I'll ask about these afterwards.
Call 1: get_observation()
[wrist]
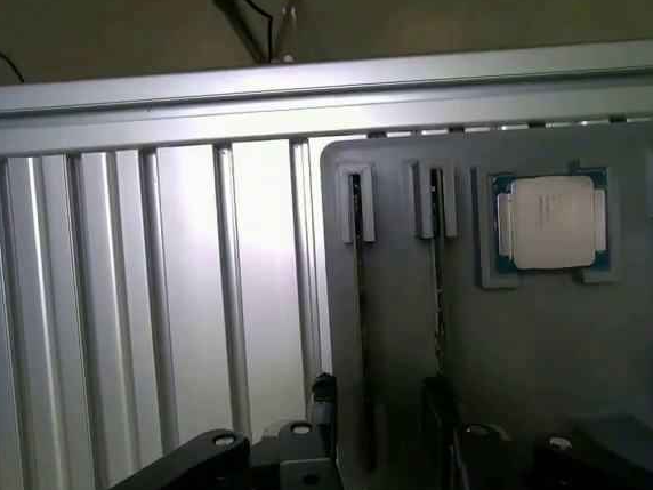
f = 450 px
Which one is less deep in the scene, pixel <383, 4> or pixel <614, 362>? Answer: pixel <614, 362>
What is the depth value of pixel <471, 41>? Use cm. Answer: about 105.2 cm
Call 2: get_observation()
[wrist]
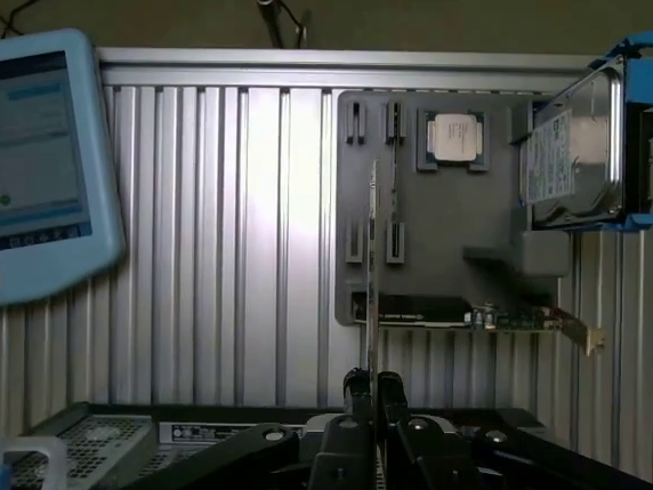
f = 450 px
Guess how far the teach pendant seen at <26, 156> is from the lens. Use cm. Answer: about 39.1 cm
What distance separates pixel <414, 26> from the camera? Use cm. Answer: about 128.2 cm
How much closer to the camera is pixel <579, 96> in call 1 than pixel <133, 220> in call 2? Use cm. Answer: 20.3 cm
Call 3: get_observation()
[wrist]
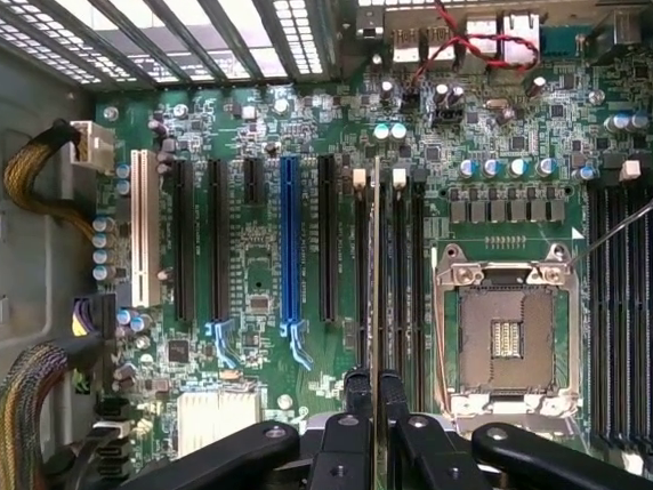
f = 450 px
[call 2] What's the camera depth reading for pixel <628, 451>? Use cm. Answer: about 41.3 cm
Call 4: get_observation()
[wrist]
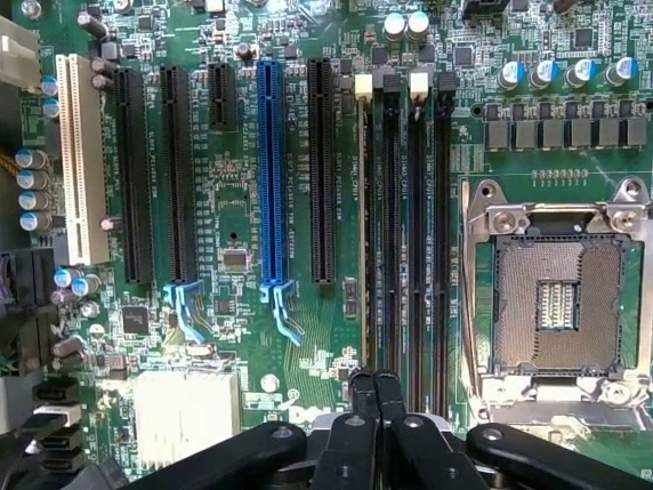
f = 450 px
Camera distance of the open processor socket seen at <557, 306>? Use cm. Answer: about 18.1 cm
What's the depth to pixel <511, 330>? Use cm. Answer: about 18.3 cm
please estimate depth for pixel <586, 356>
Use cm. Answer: about 18.1 cm
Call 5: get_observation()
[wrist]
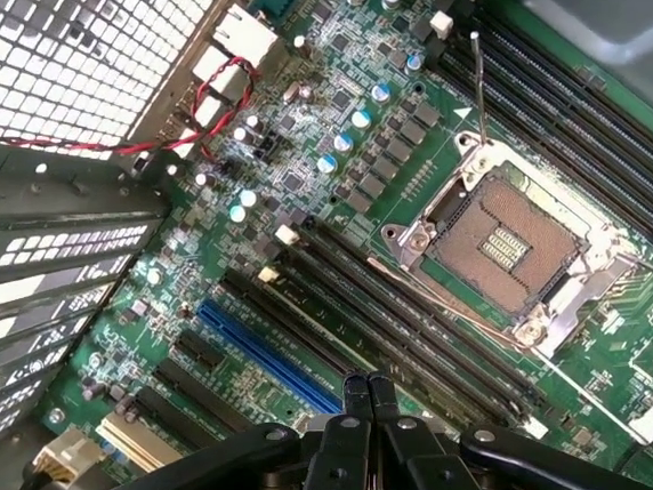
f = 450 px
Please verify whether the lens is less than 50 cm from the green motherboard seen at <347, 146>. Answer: yes
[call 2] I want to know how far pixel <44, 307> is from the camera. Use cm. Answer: about 42.3 cm
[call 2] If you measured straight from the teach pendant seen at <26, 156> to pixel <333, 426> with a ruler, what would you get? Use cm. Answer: about 40.4 cm
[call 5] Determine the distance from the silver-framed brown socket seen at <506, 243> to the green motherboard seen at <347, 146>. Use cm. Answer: about 8.9 cm
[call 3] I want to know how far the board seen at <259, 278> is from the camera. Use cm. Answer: about 25.3 cm
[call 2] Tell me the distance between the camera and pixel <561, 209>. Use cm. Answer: about 33.2 cm
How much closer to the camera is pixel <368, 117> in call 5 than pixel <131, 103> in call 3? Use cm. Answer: 5.3 cm
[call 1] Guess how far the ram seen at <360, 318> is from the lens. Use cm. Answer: about 21.0 cm
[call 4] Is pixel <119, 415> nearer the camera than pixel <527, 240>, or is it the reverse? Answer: pixel <527, 240>
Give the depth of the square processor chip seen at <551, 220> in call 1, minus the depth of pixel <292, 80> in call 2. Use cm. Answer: -22.2 cm
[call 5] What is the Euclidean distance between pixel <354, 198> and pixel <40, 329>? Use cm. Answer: about 15.2 cm
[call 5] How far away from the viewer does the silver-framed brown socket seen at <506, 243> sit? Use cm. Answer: about 21.4 cm
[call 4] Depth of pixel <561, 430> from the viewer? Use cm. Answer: about 18.1 cm
